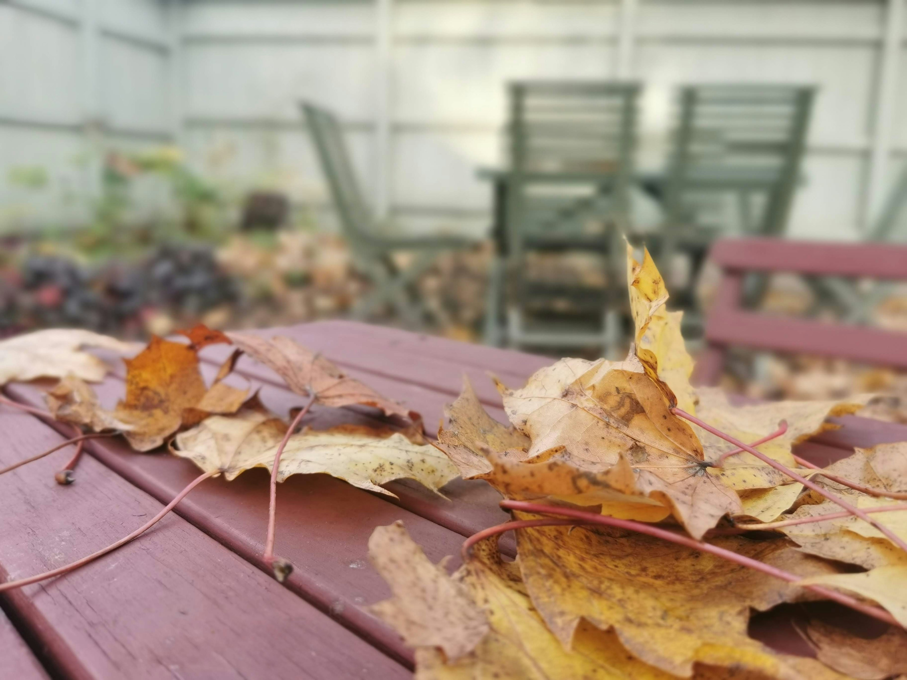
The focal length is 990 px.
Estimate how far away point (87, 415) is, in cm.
46.6
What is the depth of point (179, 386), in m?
0.472
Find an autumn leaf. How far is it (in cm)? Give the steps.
Pixel: (309, 450)
Endpoints: (176, 436), (453, 466)
Size in pixels = √((453 − 176)² + (466 − 436)²) = 279 px
True size ≈ 11.8 cm
Depth = focal length × true size ÷ size in pixels = 990 × 11.8 ÷ 279 = 41.9 cm
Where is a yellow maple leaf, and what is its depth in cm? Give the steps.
Pixel: (657, 332)
Endpoints: (629, 245), (686, 412)
Size in pixels = √((686 − 629)² + (412 − 245)²) = 176 px
True size ≈ 7.1 cm
Depth = focal length × true size ÷ size in pixels = 990 × 7.1 ÷ 176 = 39.9 cm
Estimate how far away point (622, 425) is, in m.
0.388
